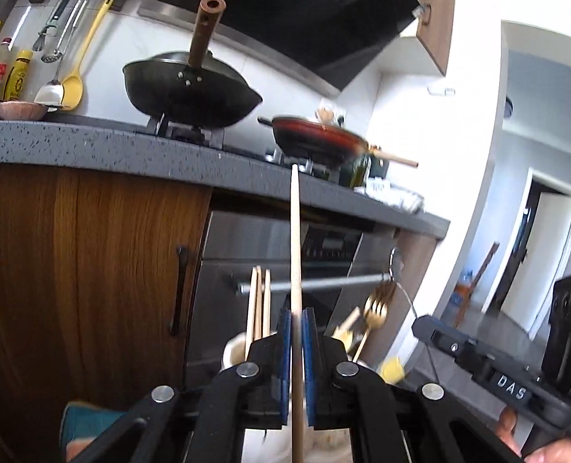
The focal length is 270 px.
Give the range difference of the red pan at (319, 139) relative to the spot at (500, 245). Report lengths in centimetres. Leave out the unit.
-187.6
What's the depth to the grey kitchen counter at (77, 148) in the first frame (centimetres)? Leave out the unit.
21.2
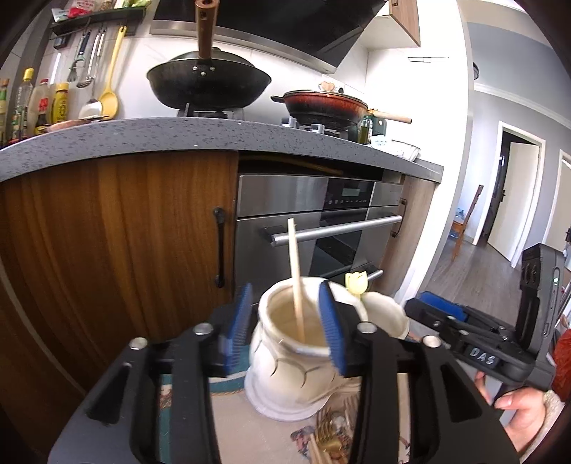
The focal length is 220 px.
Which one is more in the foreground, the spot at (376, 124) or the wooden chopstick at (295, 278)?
wooden chopstick at (295, 278)
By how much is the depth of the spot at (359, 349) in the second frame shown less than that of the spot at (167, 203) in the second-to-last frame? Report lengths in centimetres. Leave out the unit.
25.9
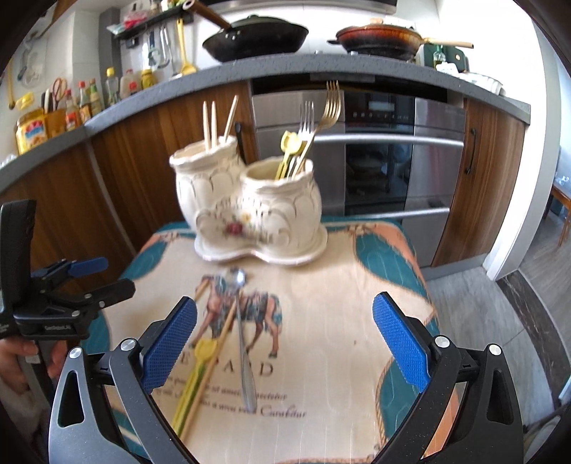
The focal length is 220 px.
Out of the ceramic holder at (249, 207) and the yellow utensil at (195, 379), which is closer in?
yellow utensil
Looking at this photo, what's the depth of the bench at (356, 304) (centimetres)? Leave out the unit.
21.6
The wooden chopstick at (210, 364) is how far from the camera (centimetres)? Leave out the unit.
17.5
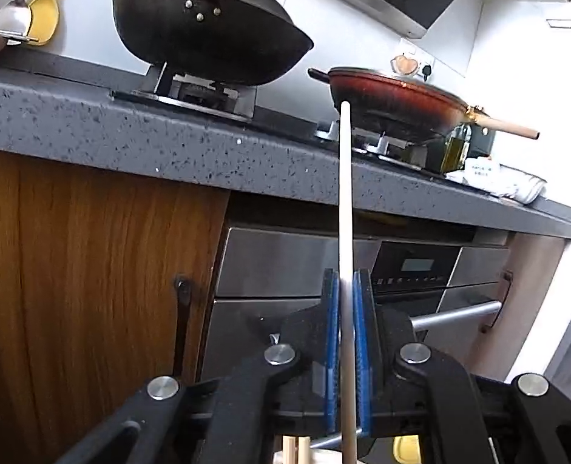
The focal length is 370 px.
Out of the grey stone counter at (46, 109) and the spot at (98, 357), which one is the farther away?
spot at (98, 357)
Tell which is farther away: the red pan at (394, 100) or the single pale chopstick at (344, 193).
red pan
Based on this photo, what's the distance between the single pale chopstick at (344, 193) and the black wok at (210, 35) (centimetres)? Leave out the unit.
39.1
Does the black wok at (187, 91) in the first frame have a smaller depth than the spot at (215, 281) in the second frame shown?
No
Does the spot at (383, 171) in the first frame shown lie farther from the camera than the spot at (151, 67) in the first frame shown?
Yes
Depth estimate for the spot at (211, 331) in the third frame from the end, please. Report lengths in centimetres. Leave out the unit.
7.7
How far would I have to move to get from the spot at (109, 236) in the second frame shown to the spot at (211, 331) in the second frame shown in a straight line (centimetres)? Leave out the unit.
28.3
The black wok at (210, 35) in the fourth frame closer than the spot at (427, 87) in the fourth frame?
Yes
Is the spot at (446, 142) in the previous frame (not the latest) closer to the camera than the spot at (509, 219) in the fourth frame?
Yes
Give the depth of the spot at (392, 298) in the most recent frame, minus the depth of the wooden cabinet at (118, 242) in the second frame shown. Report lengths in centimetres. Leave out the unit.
24.6
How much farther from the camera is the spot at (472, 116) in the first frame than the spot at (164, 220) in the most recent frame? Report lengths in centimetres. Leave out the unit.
61.8
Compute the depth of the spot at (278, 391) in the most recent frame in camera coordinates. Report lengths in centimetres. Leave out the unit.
7.6
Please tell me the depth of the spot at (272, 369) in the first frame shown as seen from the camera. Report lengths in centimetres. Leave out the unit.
7.8
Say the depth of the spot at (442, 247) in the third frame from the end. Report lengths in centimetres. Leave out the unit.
107.9
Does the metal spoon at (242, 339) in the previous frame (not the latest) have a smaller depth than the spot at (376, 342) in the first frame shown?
Yes
